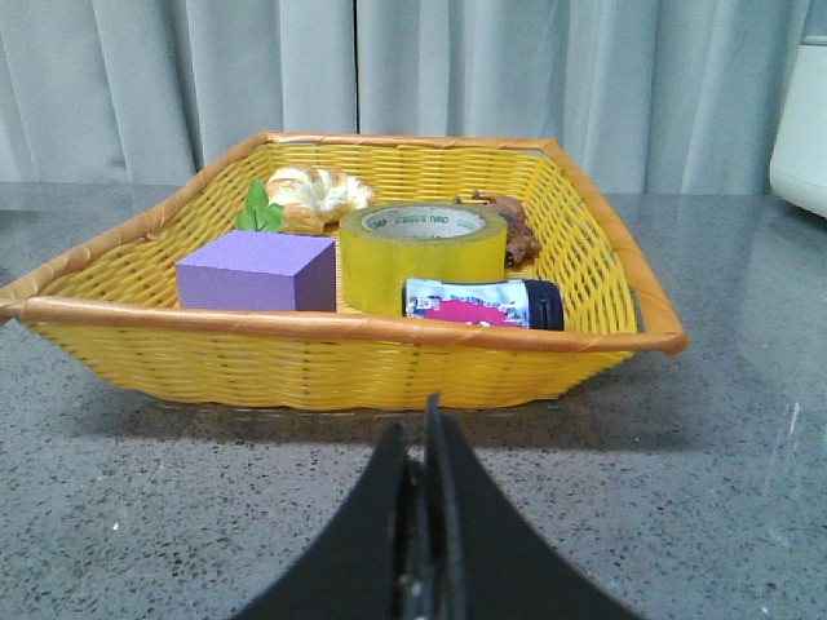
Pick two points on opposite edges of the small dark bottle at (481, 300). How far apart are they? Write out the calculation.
Real size ≈ 7.8 cm
Edge pixels: (403, 297), (563, 305)
Size in pixels = √((563 - 403)² + (305 - 297)²) = 160 px
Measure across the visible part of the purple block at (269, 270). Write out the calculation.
Real size ≈ 8.0 cm
Edge pixels: (176, 270), (335, 270)
Size in pixels = 335 - 176 = 159 px
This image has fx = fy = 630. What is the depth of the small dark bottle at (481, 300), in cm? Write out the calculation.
Distance = focal length · real size / size in pixels = 630 · 7.8 / 160 = 30.7 cm
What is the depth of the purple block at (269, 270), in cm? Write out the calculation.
Distance = focal length · real size / size in pixels = 630 · 8.0 / 159 = 31.7 cm
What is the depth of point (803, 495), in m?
0.257
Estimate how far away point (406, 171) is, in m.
0.600
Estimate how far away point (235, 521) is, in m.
0.241
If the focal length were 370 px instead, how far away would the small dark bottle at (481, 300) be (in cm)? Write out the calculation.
Distance = focal length · real size / size in pixels = 370 · 7.8 / 160 = 18.0 cm
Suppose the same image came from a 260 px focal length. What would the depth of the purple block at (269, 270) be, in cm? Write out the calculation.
Distance = focal length · real size / size in pixels = 260 · 8.0 / 159 = 13.1 cm
